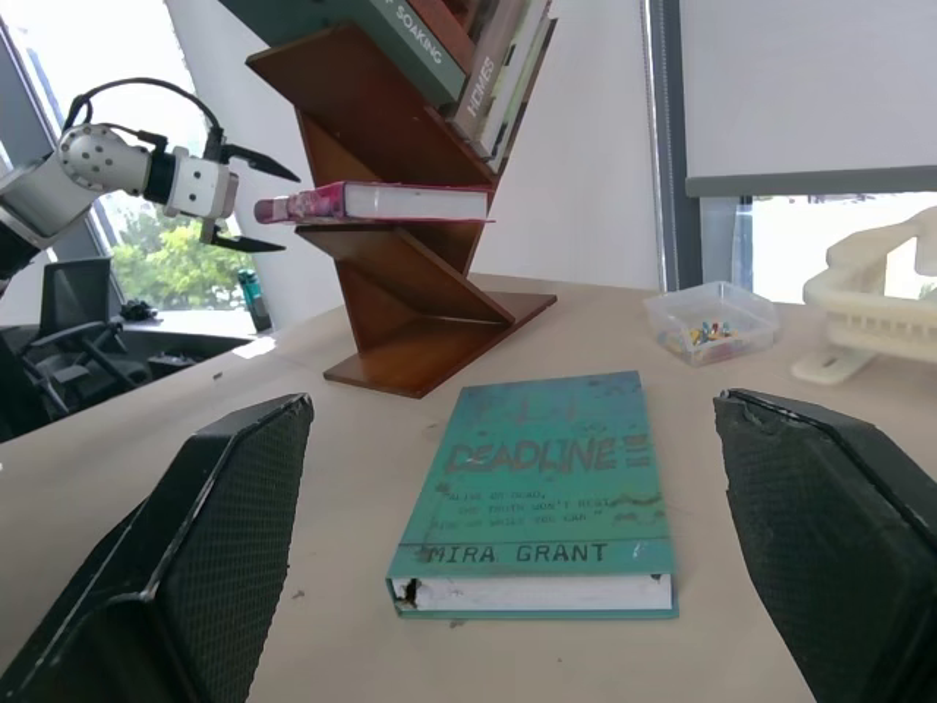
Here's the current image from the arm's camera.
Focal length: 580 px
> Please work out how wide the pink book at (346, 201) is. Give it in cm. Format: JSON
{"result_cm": 2.9}
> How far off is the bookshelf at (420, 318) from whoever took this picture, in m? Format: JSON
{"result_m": 0.753}
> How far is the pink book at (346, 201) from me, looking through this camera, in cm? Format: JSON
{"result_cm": 45.5}
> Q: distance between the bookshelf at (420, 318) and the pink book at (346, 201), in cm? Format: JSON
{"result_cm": 31.0}
